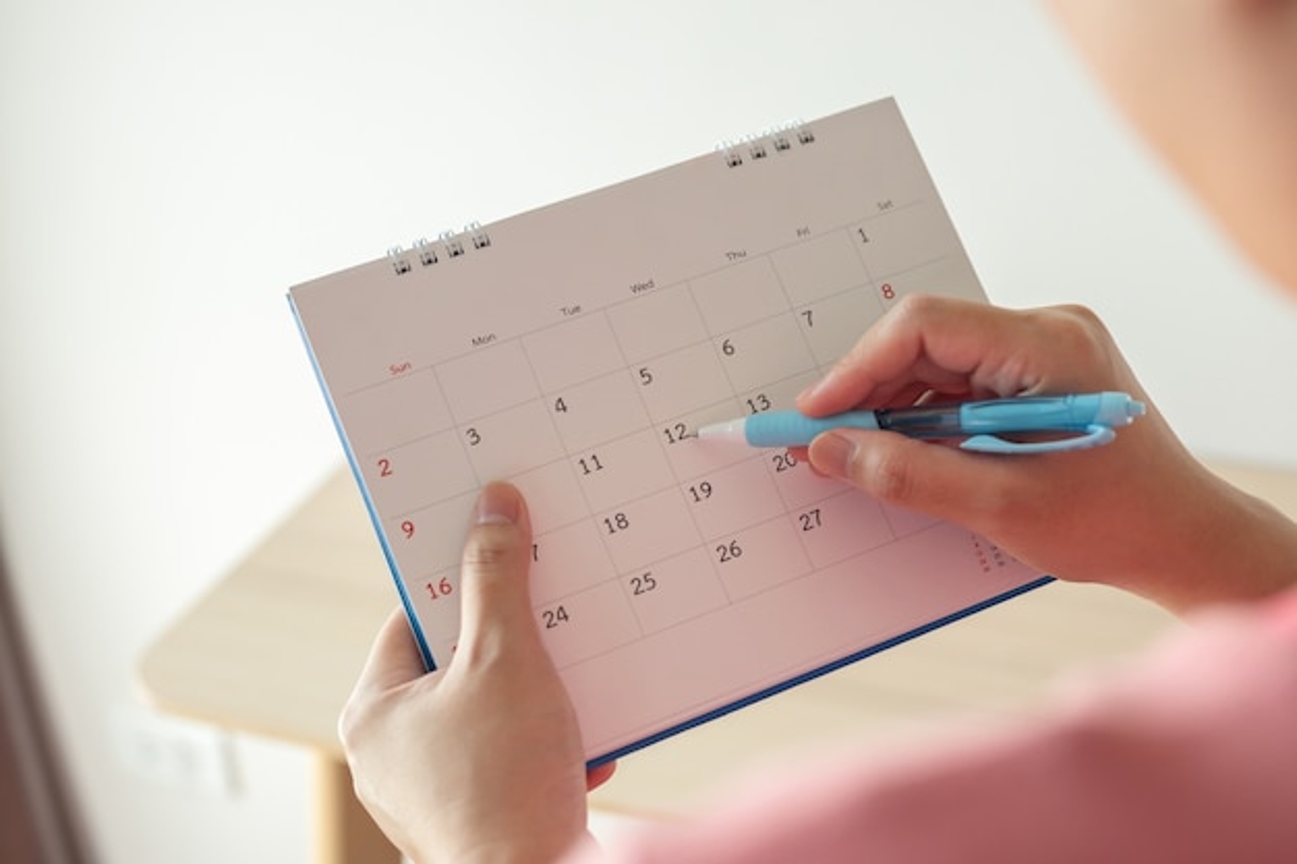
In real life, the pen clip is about 1.8 inches long.
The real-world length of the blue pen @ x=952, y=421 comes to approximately 5.3 inches.
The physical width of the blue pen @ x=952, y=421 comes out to 0.5 inches.
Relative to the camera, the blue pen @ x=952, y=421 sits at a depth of 30.2 inches.
